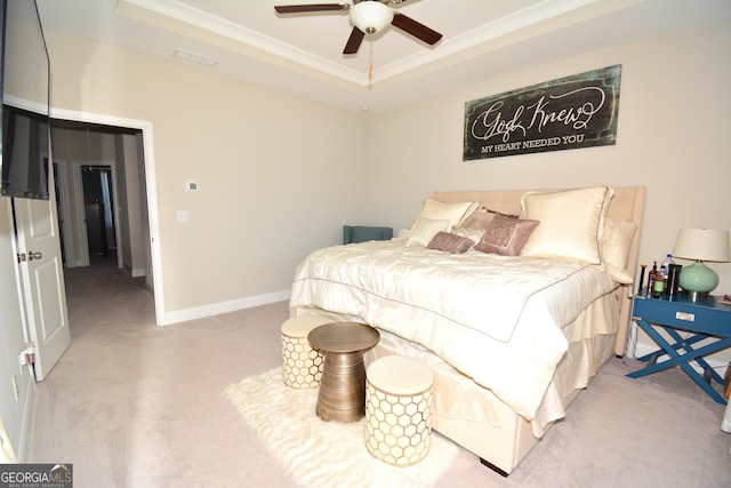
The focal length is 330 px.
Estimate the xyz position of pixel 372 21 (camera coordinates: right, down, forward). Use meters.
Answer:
(0.04, -1.33, 1.99)

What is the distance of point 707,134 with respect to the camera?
8.28 feet

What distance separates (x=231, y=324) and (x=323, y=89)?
2978 mm

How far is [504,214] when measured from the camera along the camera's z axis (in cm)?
345

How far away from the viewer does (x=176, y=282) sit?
363cm

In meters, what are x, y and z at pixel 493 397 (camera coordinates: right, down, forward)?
(0.61, 0.72, 1.58)

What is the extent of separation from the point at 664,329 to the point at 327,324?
2.82m

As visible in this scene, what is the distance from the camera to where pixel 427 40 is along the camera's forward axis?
2.39 m

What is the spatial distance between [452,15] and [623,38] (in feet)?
4.67

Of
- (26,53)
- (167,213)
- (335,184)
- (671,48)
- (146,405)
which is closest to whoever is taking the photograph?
(26,53)

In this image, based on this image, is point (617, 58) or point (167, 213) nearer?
point (617, 58)

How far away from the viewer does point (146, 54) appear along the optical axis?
3246 mm

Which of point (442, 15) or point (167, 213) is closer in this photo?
point (442, 15)

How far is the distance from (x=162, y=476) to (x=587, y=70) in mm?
4293

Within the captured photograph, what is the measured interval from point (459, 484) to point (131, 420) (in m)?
1.89

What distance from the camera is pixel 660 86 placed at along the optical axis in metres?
2.71

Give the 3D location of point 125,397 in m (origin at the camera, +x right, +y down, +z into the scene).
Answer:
(-1.61, 1.02, 2.22)

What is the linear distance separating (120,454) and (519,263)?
260cm

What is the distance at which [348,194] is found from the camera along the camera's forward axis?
5.15 meters

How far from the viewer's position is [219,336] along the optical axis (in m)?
3.27

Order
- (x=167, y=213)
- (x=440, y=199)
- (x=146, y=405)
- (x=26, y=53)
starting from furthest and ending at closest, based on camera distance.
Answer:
(x=440, y=199) → (x=167, y=213) → (x=146, y=405) → (x=26, y=53)

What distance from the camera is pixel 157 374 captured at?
253 cm

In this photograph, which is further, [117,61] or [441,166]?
[441,166]
